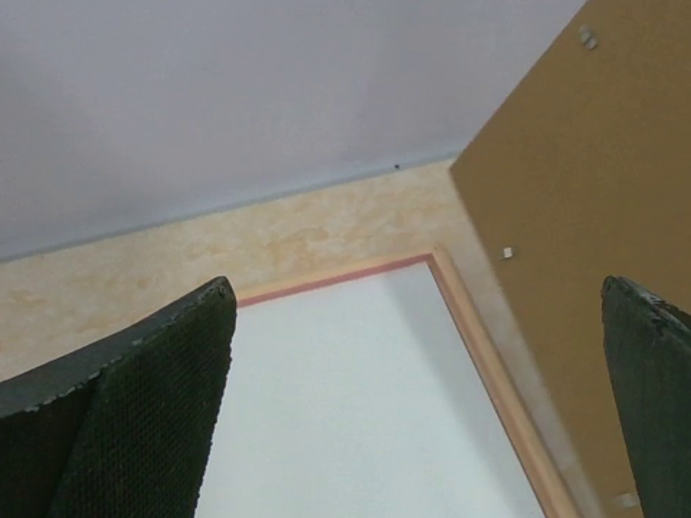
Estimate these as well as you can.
- Tell me which way, left or right, the TCP should go for the board @ (376, 455).
- Left.
- How far does the hand need to go straight ahead to be even with the board @ (376, 455), in cm?
- About 10.7 cm.
